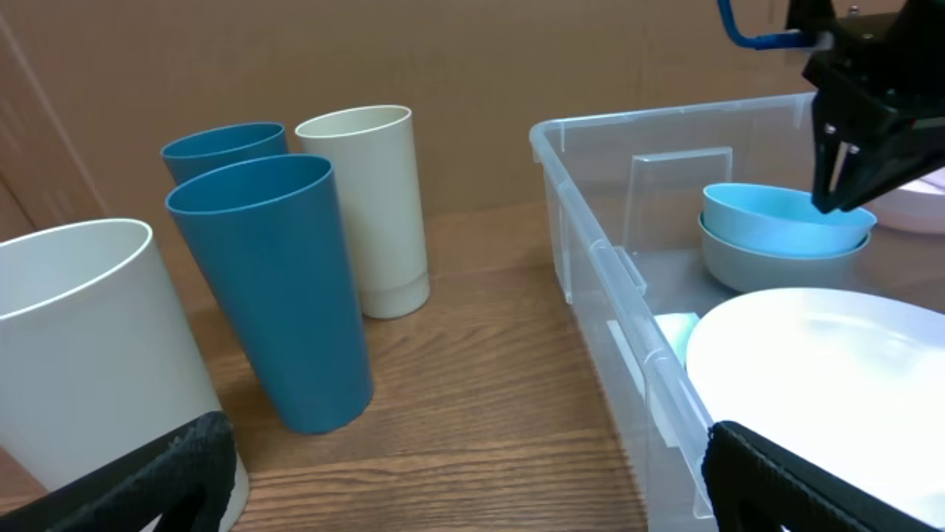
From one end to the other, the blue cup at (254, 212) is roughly 0.18 m.
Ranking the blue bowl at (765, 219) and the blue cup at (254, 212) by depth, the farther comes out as the blue bowl.
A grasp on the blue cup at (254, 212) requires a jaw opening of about 0.07 m.
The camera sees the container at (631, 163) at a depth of 0.44 m.
